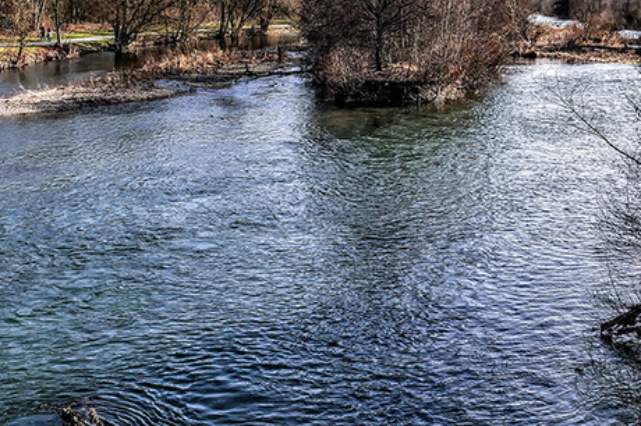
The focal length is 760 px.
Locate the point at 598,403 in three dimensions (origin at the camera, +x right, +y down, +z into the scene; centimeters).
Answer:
(402, 272, 1117)

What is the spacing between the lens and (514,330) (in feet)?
44.3

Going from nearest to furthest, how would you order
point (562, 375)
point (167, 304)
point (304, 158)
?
point (562, 375) < point (167, 304) < point (304, 158)

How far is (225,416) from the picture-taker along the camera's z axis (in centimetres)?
1114

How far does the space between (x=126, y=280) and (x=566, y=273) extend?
9.13m

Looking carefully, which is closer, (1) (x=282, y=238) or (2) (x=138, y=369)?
(2) (x=138, y=369)

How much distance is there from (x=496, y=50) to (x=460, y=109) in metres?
13.5

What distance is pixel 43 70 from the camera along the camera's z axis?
49.6 meters

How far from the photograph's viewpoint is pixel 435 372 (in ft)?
40.1

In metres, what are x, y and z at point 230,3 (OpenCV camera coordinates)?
(-7.89, -18.50, 65.58)

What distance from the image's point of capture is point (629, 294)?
14.5 meters

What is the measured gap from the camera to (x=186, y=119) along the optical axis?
3398 centimetres

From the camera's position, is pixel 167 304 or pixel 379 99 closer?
pixel 167 304

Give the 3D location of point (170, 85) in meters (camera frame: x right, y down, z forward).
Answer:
(-8.75, -7.51, 44.09)

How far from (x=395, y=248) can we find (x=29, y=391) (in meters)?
8.90

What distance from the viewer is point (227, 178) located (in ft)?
78.3

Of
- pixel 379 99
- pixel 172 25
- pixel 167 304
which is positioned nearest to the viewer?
pixel 167 304

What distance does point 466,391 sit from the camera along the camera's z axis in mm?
11611

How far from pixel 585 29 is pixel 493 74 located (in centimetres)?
2757

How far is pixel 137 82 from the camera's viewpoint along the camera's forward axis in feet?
139

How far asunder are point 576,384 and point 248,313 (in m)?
5.93

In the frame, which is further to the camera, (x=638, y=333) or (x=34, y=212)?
(x=34, y=212)

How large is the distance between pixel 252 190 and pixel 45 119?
15.1 m
